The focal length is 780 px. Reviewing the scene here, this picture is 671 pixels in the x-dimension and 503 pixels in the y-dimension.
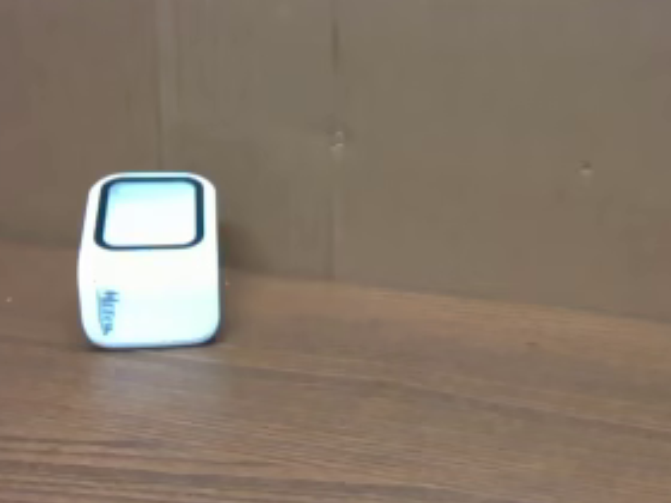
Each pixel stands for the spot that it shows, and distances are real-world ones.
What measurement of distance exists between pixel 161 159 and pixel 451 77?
0.25 meters

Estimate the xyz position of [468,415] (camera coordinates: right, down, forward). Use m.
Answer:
(0.083, 0.102, 0.469)

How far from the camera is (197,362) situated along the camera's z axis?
528 mm

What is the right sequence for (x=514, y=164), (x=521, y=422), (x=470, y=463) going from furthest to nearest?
(x=514, y=164), (x=521, y=422), (x=470, y=463)

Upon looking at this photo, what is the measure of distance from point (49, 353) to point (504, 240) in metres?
0.34

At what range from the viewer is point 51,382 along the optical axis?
502mm

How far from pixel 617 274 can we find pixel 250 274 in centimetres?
30.4

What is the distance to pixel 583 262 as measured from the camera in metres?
0.60

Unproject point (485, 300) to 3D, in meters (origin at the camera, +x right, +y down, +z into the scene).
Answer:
(0.124, 0.041, 0.631)

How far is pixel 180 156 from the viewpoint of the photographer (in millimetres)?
669

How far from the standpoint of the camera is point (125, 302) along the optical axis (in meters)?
0.53

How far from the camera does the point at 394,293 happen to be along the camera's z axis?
0.64 metres

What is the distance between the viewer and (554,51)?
1.825ft

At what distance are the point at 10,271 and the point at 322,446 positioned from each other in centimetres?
35.3

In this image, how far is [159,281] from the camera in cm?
52.6

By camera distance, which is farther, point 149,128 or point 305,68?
point 149,128

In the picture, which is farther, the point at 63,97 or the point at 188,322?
the point at 63,97

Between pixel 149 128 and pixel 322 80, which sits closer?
pixel 322 80

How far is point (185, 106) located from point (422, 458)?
14.36 inches

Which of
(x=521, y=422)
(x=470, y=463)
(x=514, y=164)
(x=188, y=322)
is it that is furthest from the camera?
(x=514, y=164)

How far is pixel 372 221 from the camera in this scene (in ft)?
2.10

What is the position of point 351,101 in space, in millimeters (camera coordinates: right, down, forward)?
(14, -114, 611)

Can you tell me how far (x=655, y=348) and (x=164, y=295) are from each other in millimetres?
355
